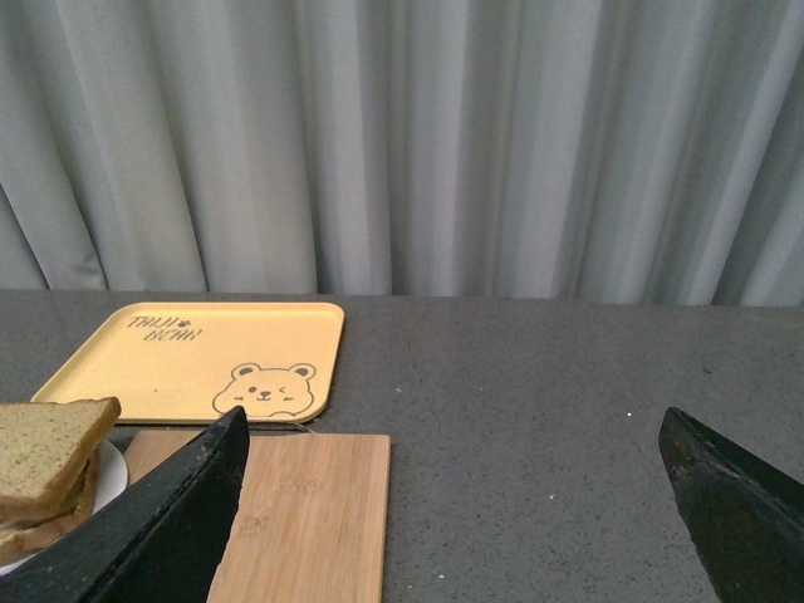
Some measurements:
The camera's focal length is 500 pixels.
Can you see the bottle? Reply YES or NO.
NO
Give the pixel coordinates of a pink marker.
There isn't a pink marker in this view.
